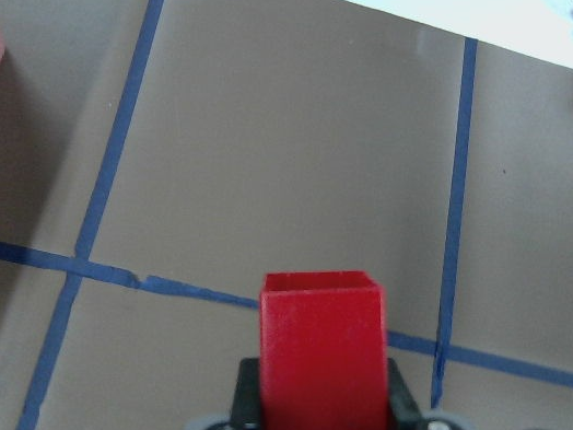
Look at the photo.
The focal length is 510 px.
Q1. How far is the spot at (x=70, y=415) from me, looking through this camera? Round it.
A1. roughly 11 inches

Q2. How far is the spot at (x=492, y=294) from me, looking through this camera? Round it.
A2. roughly 14 inches

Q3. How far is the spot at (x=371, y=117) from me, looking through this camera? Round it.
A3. roughly 14 inches

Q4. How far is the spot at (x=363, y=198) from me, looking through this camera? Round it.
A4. roughly 14 inches

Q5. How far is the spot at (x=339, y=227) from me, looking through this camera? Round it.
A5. roughly 14 inches

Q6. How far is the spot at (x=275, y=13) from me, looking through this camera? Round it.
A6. roughly 15 inches

